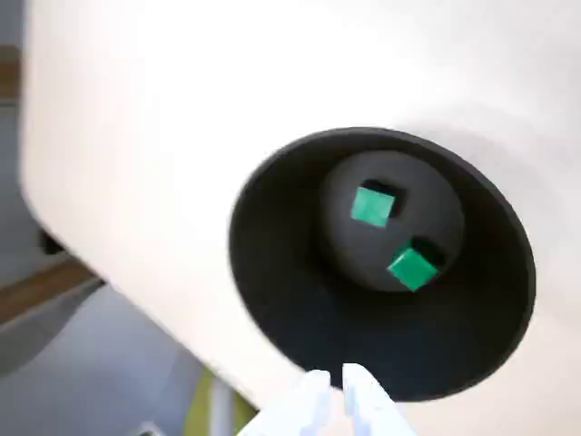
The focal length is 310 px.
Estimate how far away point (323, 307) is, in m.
0.21
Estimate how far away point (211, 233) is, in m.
0.26
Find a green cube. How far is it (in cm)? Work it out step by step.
Location: (412, 270)
Edges: (398, 256), (426, 282)
Apparent size = √((426 − 398)² + (282 − 256)²) = 38 px
Physical size ≈ 2.3 cm
Distance from the camera = focal length × physical size ÷ apparent size = 310 × 2.3 ÷ 38 = 18.8 cm
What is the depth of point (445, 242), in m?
0.20
